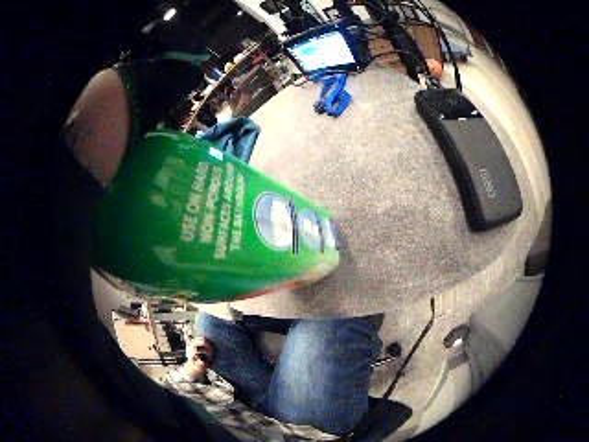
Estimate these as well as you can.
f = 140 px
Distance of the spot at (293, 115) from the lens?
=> 19.7 cm
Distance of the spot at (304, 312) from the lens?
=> 11.9 cm
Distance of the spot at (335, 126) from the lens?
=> 14.8 cm
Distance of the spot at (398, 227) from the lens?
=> 9.3 cm
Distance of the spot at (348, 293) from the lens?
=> 10.2 cm
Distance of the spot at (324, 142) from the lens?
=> 15.1 cm
